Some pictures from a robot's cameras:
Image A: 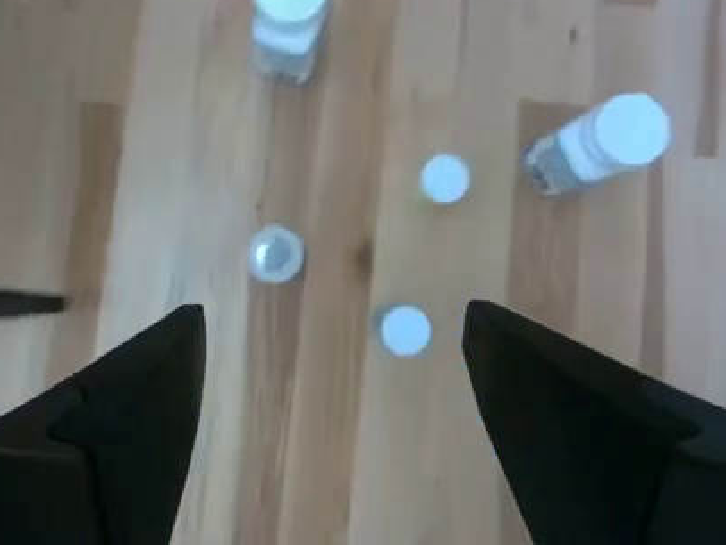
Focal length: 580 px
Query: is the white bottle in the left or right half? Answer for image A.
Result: right
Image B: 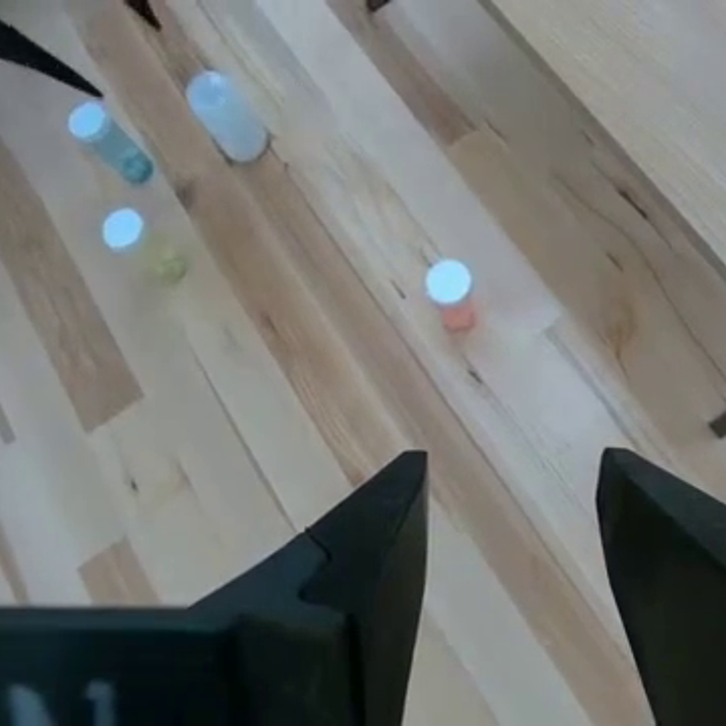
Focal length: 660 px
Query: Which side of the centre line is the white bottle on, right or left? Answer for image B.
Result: left
